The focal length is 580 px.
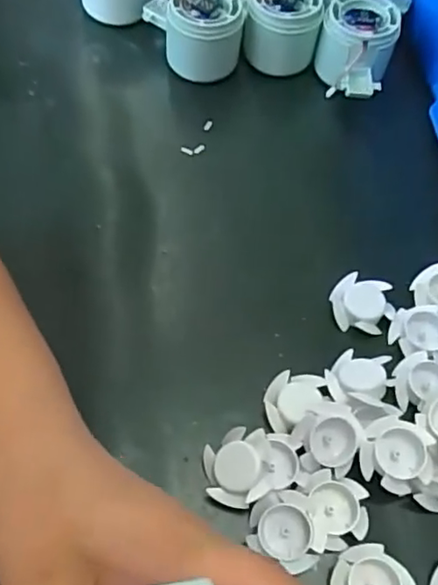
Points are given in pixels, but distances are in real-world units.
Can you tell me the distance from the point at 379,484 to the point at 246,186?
0.233 meters

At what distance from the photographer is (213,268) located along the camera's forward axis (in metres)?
0.404

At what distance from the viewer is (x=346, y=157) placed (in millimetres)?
464

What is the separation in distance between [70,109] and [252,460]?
30.9cm

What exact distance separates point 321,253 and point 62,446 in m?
0.254

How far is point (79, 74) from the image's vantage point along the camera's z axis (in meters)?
0.479

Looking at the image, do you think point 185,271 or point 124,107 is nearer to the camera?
point 185,271

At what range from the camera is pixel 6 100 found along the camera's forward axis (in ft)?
1.519

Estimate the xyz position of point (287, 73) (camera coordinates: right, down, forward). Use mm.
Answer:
(56, -180, 502)

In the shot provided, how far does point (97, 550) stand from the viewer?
0.178 metres

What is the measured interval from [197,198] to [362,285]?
136 mm

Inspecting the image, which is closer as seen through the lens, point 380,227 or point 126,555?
point 126,555

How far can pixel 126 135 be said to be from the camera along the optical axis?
453mm

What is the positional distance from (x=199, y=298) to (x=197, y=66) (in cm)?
20.4

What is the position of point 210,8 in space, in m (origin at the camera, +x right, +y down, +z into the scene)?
(-0.007, -0.212, 0.457)

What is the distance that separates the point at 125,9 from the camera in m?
0.498

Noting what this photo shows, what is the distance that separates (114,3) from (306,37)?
0.158 meters

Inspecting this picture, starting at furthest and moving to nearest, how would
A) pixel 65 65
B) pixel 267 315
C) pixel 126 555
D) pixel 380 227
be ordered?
1. pixel 65 65
2. pixel 380 227
3. pixel 267 315
4. pixel 126 555

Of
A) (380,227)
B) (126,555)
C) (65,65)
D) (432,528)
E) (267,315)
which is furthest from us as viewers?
(65,65)

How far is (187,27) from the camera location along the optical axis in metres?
0.459

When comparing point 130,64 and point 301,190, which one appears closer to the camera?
point 301,190

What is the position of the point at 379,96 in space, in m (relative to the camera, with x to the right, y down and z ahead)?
(0.129, -0.156, 0.488)

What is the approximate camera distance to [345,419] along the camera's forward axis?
321 mm
